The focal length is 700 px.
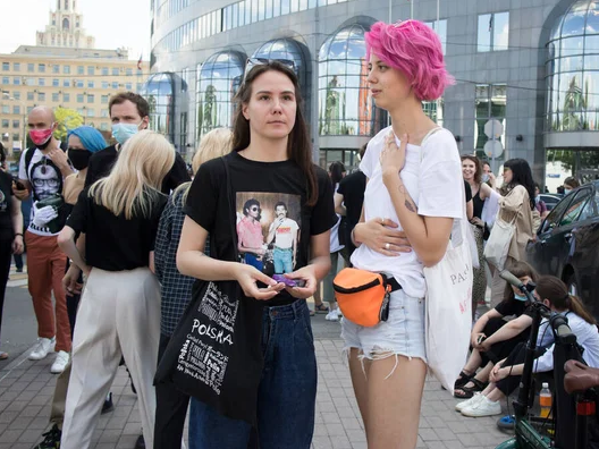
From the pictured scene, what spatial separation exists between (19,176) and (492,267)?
5.30m

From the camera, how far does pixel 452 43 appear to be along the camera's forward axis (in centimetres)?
3945

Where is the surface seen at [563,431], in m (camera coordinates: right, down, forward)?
(1.20, 0.94, 3.19)

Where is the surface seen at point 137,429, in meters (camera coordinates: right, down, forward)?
(-1.10, 1.40, 4.83)

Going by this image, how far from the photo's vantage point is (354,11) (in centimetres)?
4412

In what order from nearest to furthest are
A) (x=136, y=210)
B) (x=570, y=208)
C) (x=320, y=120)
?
(x=136, y=210), (x=570, y=208), (x=320, y=120)

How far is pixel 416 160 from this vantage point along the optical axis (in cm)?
268

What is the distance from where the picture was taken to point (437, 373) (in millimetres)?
2588

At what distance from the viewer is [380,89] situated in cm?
276

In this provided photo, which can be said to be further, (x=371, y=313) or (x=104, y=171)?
(x=104, y=171)

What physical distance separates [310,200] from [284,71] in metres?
0.51

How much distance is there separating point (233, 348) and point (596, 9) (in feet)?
121

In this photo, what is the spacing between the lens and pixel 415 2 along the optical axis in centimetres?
4112

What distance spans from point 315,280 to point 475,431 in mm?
2860

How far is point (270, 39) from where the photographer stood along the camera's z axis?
159ft

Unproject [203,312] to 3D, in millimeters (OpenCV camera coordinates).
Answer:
(-352, 323, 2596)

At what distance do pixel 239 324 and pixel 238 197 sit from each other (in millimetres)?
464

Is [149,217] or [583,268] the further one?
[583,268]

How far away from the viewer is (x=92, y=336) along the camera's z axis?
3.91m

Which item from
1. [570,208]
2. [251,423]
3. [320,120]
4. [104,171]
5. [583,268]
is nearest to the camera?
[251,423]

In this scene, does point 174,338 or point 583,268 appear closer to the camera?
point 174,338

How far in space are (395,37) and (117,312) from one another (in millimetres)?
2187

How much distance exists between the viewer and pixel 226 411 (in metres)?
2.51
